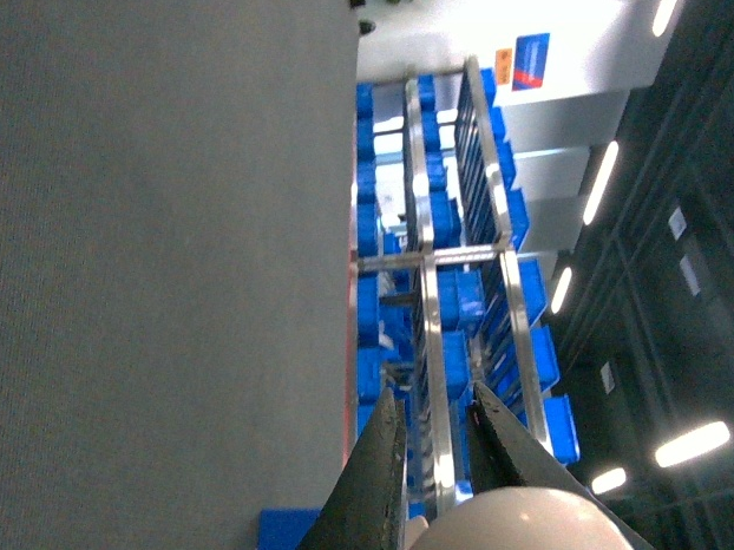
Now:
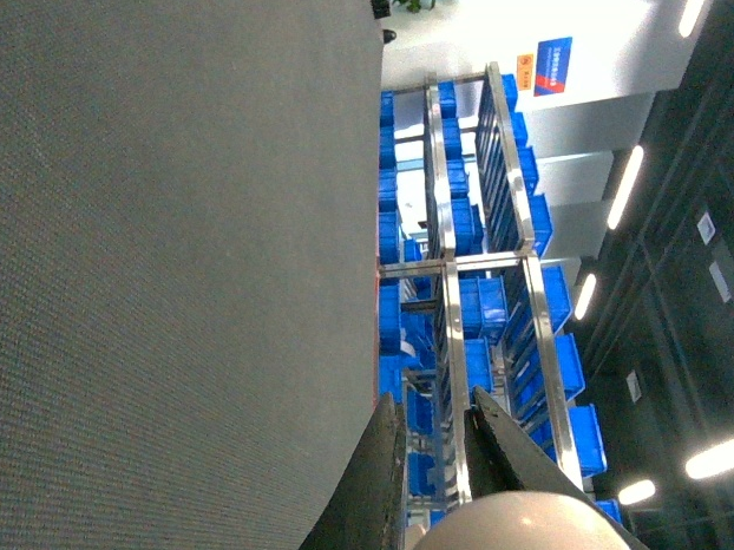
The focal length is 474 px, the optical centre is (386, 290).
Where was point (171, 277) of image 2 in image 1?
[126, 269]
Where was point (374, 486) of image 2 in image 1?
on the gripper
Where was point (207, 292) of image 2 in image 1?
[165, 284]
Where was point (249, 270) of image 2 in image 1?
[212, 262]
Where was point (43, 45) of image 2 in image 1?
out of view
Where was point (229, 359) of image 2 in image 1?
[190, 352]
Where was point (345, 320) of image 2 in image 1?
[317, 313]
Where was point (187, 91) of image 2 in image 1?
[143, 77]
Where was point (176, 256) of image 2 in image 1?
[131, 247]
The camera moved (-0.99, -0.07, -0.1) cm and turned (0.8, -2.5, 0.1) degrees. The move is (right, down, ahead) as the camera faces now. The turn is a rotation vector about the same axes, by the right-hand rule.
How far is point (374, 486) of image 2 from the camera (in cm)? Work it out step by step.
Match in image 1: it moves with the camera, so can't triangulate
Depth ~ 7.0 cm
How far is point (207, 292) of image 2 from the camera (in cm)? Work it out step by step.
Match in image 1: (165, 284)
Lens distortion: small
With the camera's turn undone = (165, 284) rotated by (-0.8, 2.5, -0.1) degrees = (190, 291)
Shift in x = 190 - 207 = -17 px
Pixels from centre = 190 - 386 = -196 px
Depth = (focal length * move right - pixels from centre * move ahead) / shift = (474 * (-0.99) - (-196) * (-0.1)) / (-17) = (-469.26 - 19.6) / (-17) = -488.86 / (-17) = 28.8 cm
